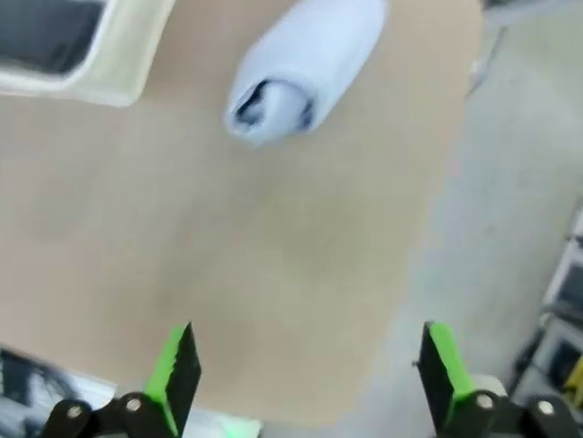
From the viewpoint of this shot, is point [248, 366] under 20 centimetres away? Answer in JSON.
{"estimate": false}
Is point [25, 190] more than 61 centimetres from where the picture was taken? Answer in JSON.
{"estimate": false}
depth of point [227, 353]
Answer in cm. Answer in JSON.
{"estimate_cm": 44.5}
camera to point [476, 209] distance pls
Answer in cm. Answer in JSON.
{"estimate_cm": 140.8}
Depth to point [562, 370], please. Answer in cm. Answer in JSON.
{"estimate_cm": 147.8}
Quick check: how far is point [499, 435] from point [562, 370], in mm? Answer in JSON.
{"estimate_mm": 1930}
